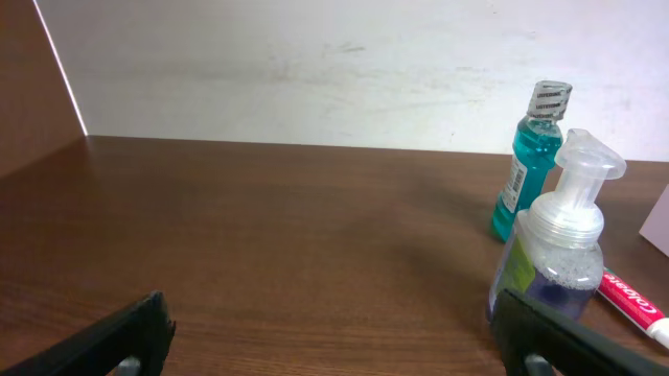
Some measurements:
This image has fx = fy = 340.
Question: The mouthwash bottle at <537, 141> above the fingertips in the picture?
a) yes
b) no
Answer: a)

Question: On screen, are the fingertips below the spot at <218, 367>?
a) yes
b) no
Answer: b)

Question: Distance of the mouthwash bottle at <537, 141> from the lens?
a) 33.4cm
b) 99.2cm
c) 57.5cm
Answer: a)

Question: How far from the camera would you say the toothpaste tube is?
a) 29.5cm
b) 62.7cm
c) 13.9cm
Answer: a)

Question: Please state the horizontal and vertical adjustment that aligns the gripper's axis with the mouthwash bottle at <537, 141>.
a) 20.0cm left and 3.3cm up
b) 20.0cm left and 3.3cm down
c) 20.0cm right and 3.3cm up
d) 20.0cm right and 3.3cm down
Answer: d)

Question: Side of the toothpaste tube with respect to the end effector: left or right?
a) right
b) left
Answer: a)

